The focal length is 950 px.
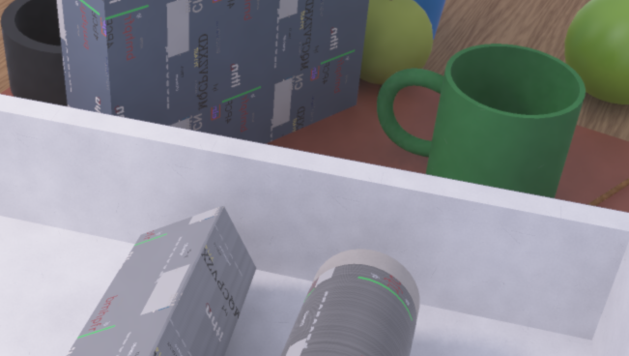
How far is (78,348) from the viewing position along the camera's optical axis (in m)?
0.381

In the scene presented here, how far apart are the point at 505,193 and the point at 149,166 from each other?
175 millimetres

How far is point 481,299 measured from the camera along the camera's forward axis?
0.482 m

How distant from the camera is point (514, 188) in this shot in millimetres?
526

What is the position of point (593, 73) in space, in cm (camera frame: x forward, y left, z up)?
(63.8, -18.4, 6.9)

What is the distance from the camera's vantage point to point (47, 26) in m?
0.647

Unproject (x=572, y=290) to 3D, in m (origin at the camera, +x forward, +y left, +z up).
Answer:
(0.467, -0.125, -0.054)

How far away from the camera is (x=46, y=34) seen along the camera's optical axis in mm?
649

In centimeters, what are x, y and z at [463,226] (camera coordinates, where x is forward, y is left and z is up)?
(45.8, -7.1, -2.3)

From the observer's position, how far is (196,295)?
39.9 centimetres

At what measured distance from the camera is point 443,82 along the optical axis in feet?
1.736

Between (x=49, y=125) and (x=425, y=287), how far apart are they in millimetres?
207

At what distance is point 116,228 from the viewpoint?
50.8cm

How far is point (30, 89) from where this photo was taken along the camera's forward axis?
59.7 cm
